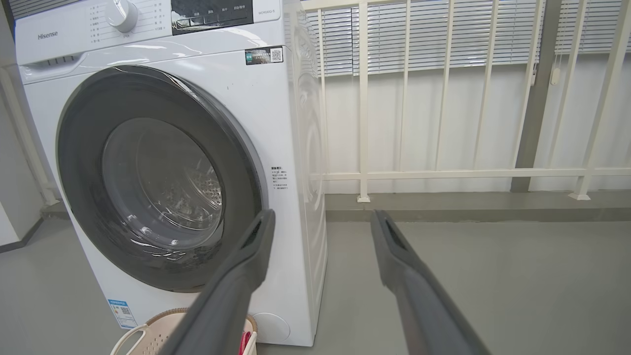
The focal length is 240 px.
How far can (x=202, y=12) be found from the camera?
0.409 m

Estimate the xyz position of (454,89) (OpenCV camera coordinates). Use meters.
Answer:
(0.764, -0.587, 1.303)

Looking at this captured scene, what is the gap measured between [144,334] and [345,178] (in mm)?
1156

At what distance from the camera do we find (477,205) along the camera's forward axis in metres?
1.310

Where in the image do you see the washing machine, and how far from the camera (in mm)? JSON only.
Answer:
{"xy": [232, 88], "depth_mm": 439}

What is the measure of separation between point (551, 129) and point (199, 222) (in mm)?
1795

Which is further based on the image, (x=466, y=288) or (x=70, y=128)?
(x=466, y=288)

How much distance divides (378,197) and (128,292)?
129.6 centimetres

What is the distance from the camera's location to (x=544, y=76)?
3.925 ft

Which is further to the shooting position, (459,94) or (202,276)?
(459,94)

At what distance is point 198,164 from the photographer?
1.792ft

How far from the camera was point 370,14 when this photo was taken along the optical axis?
1.222 m

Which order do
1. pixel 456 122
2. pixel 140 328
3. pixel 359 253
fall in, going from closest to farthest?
pixel 140 328 → pixel 359 253 → pixel 456 122

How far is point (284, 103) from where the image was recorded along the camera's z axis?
1.430 ft

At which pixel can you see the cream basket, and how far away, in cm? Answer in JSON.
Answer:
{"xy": [142, 333], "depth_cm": 60.6}

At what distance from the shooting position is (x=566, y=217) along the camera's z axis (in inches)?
47.20

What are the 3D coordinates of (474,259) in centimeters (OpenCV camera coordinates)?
(66.2, 25.6, 98.8)

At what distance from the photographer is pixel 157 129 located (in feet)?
1.717

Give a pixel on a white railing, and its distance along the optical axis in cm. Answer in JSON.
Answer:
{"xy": [444, 172], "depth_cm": 138.2}

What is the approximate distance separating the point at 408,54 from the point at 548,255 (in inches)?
44.06
